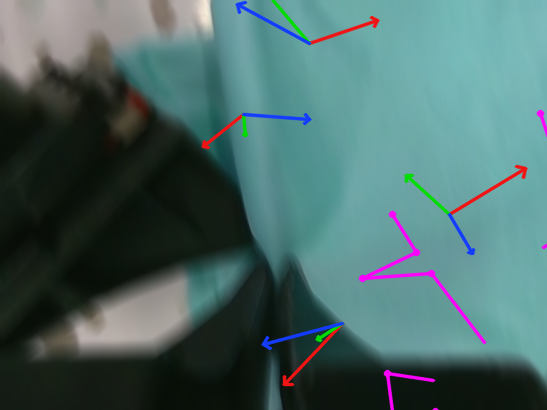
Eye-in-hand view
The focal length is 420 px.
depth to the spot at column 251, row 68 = 18.6 centimeters
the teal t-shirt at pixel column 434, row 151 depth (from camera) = 20.6 centimeters
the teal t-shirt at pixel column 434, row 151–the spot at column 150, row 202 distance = 14.0 centimeters
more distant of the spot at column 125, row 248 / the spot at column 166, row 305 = The spot at column 166, row 305
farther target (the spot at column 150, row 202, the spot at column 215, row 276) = The spot at column 215, row 276
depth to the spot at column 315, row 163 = 20.0 centimeters
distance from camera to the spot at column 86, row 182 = 12.8 centimeters
